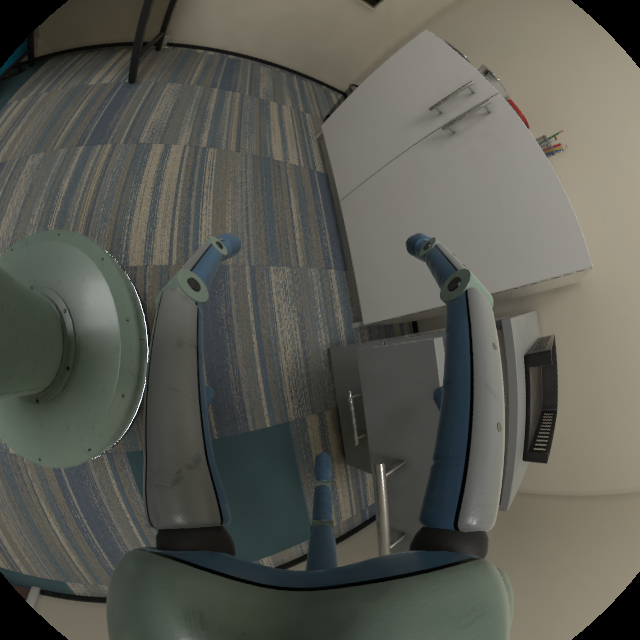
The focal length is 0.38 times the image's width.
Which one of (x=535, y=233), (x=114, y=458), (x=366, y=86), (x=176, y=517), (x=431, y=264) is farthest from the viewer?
(x=366, y=86)

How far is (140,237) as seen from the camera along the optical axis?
0.550 m

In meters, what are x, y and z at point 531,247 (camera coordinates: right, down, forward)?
(0.459, -0.157, 0.376)

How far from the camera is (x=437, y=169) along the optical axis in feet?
1.771

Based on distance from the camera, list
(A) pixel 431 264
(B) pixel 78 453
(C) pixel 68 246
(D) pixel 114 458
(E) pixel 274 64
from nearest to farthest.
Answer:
(A) pixel 431 264 < (B) pixel 78 453 < (C) pixel 68 246 < (D) pixel 114 458 < (E) pixel 274 64

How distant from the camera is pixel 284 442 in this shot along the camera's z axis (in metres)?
0.693

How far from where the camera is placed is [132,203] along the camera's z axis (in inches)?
21.18

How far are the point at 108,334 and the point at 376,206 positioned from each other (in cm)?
80.6

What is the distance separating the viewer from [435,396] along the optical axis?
0.172 meters

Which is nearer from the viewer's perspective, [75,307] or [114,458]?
[75,307]

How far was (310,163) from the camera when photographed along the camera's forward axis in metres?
0.970

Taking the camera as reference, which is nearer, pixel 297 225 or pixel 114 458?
pixel 114 458

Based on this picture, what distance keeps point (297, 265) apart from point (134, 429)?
0.724m

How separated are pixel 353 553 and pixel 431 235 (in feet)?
3.630

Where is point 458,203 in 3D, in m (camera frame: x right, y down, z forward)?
(0.356, -0.299, 0.512)

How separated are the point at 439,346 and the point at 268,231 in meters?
0.725

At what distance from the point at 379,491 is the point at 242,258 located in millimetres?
705

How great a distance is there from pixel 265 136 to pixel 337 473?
140.9cm

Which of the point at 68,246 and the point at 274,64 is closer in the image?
the point at 68,246

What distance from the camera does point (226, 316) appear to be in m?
0.670

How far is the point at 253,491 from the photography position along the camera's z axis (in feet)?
1.973

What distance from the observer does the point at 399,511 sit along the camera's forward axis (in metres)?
0.245

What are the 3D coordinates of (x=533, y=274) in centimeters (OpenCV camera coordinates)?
(46.0, -9.8, 38.1)
